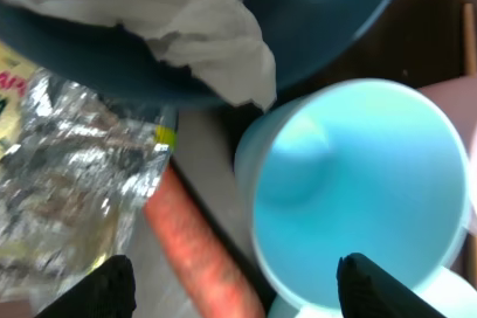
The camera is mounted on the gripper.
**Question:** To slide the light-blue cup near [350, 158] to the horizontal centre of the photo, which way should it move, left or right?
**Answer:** Left

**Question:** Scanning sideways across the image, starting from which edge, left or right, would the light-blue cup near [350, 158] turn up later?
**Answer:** Left

